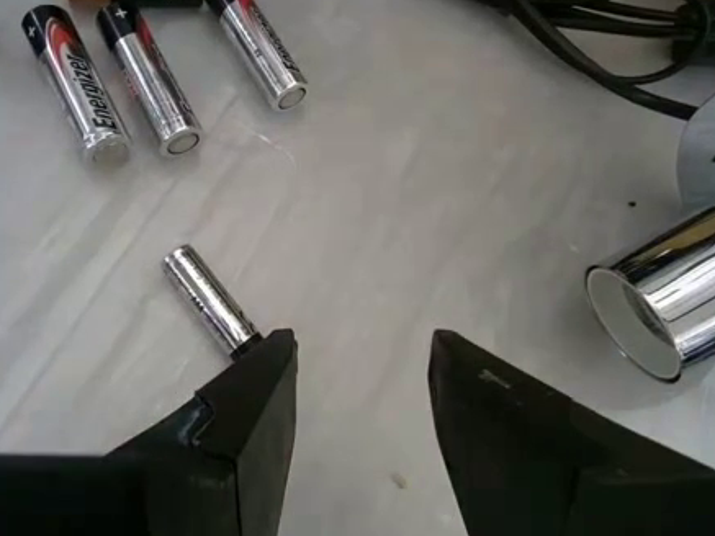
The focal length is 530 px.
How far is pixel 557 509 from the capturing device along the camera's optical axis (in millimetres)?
62

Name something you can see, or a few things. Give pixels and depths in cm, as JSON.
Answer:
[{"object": "small silvery battery", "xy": [210, 298], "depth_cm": 14.2}]

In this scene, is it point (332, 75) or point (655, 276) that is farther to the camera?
point (332, 75)

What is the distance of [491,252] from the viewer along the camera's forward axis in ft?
0.599

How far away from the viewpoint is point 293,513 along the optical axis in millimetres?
133

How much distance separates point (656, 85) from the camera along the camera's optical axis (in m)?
0.242

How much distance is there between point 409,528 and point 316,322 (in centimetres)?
6.0

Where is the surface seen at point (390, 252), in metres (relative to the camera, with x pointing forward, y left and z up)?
(0.169, -0.010, 0.005)

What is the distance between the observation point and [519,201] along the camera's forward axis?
0.195 m

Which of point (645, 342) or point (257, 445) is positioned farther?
point (645, 342)

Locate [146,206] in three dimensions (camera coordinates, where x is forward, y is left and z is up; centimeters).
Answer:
(14.6, 6.0, 1.8)

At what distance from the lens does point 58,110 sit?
146 millimetres

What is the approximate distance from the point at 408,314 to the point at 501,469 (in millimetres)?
91

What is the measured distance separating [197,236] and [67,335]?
4.4cm

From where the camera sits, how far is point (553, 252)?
7.55 inches

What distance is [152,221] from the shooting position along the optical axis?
0.476ft

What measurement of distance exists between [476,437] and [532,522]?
0.016 m

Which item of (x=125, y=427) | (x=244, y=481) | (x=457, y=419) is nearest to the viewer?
(x=244, y=481)
